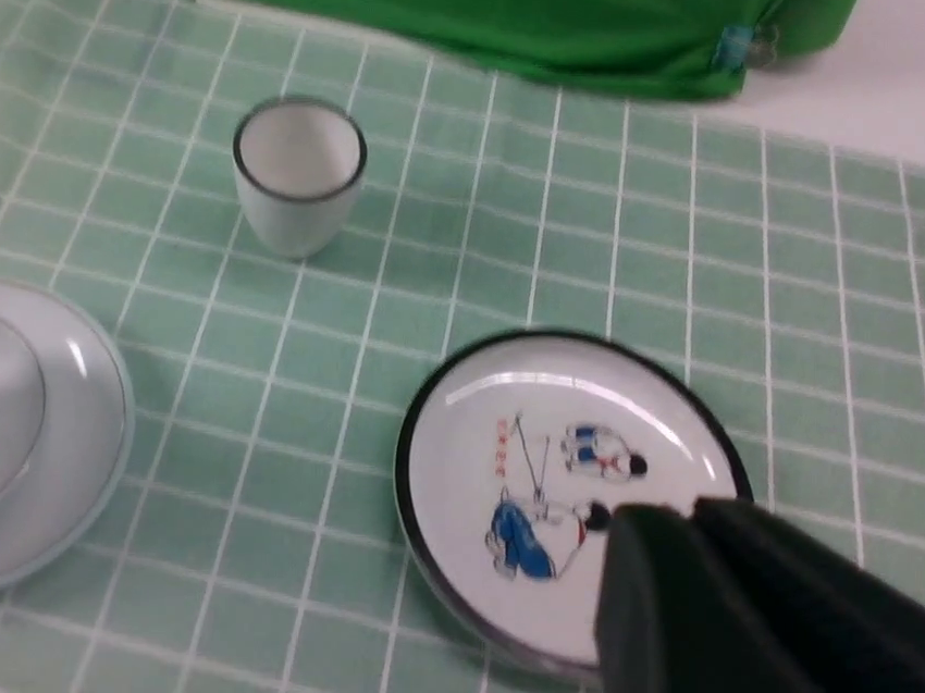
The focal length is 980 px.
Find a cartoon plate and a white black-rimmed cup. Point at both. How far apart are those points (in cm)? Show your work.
Cartoon plate: pixel (559, 430), depth ≈ 56.2 cm
White black-rimmed cup: pixel (298, 139), depth ≈ 59.0 cm
Gap in the image plane ≈ 22.7 cm
Depth gap = 59.0 - 56.2 = 2.8 cm
Total distance = sqrt(gap in the image plane^2 + depth gap^2) = sqrt(22.7^2 + 2.8^2) = 22.9 cm
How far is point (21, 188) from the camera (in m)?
0.632
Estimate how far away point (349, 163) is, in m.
0.574
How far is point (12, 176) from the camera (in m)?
0.635
